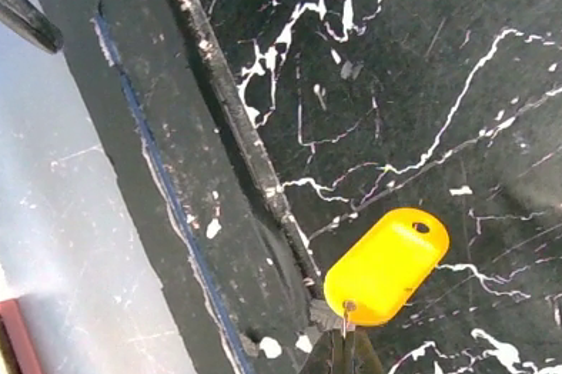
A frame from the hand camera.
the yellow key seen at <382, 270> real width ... 2 cm
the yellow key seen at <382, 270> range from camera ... 15 cm
